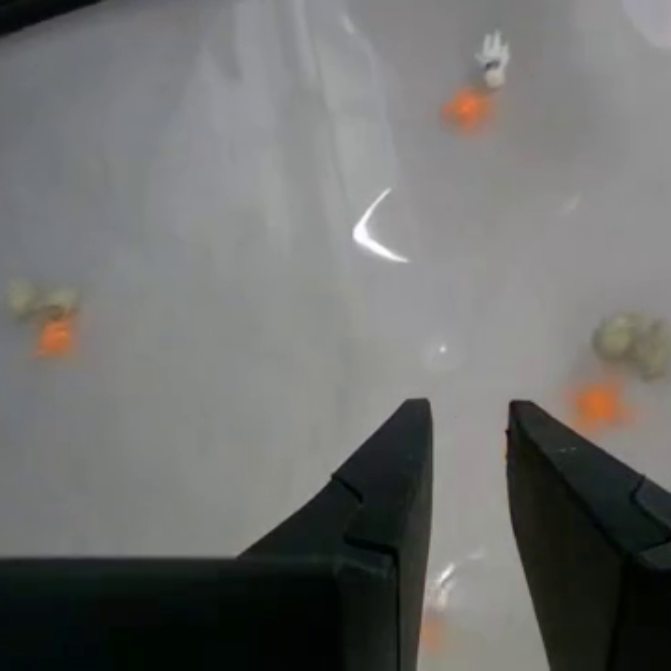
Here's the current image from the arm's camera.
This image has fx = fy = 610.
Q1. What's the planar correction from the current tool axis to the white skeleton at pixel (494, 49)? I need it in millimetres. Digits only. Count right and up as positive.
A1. [30, 85]

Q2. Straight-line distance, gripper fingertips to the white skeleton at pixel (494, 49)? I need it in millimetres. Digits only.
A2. 300

